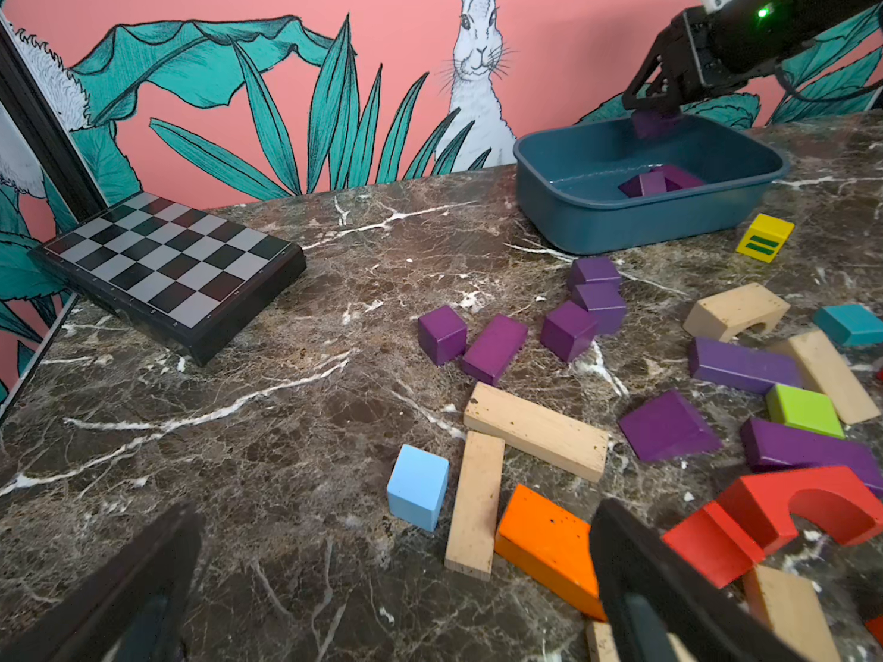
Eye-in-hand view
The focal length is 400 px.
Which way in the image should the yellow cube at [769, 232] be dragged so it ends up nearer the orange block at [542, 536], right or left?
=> Left
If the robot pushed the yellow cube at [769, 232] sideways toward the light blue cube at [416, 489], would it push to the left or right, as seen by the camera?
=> Left
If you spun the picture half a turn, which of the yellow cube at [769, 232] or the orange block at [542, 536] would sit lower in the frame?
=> The yellow cube
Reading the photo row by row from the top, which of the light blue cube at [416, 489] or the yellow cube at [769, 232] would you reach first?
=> The yellow cube
